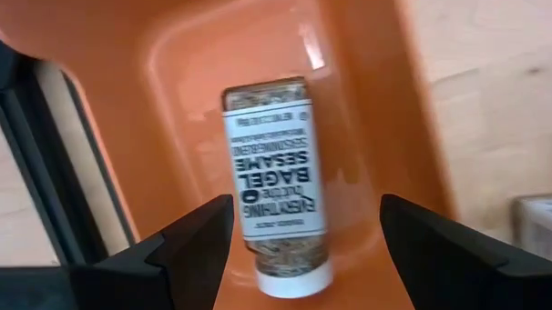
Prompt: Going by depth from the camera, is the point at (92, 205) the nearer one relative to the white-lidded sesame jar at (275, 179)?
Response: no

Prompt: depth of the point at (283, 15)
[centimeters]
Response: The depth is 16.7 cm.

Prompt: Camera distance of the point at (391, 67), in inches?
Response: 5.0 in.

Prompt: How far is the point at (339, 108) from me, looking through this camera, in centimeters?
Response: I'd say 17.1 cm.

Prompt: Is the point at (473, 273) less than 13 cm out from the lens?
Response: yes

